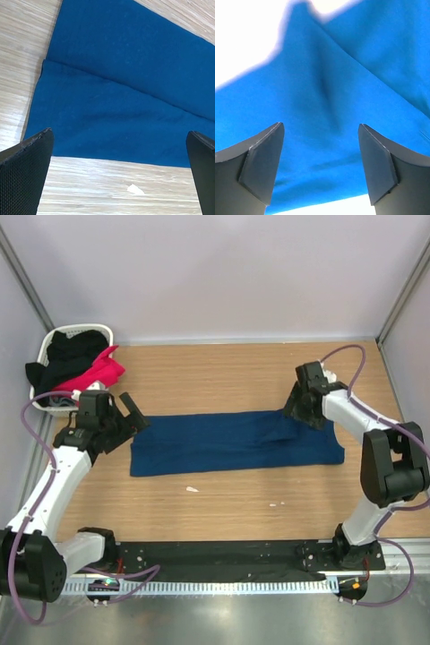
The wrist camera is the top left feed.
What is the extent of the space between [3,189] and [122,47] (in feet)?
0.749

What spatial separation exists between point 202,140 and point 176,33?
0.229m

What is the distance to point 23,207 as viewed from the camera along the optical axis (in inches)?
4.18

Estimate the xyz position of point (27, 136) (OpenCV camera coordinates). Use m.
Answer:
(-0.089, 0.032, 0.260)

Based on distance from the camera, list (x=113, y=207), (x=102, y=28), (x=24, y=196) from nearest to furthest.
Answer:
(x=24, y=196), (x=102, y=28), (x=113, y=207)

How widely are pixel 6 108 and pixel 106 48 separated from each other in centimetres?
13.2

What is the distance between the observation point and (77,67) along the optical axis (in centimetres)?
26.7

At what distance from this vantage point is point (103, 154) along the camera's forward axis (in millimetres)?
305

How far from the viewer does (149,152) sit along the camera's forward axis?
1.096ft

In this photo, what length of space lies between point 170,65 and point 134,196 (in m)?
0.206

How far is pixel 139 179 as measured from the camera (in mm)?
342

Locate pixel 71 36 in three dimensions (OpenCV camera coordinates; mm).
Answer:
(-40, -79, 256)

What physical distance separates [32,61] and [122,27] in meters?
0.113

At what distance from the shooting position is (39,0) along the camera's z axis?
23.6 cm

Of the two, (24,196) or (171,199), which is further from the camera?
(171,199)

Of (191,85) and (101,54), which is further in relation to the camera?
(191,85)

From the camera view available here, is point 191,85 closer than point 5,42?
No

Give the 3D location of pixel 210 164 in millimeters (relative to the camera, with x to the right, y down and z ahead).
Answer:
(50, 28, 105)

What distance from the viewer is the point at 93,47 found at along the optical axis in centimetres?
26.9

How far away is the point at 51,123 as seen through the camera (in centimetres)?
26.8

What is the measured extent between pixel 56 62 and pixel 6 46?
0.168ft

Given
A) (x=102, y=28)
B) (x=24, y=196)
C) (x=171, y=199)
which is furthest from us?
(x=171, y=199)

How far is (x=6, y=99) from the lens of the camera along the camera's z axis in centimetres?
24.6
